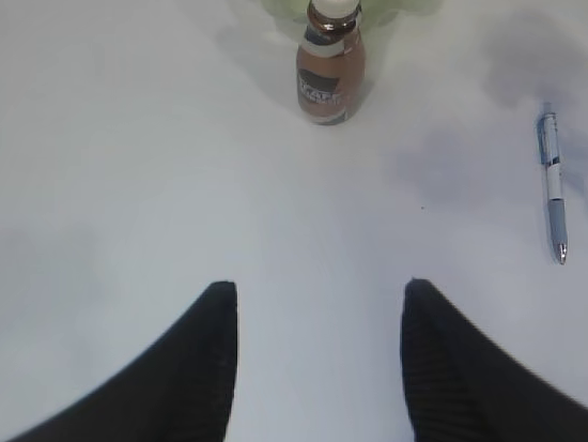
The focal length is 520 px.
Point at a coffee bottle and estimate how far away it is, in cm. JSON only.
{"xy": [329, 58], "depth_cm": 39.2}
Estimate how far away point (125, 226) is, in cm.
45.9
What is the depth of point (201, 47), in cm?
51.7
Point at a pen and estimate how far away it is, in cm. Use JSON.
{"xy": [548, 122], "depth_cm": 48.1}
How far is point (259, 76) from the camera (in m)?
0.506
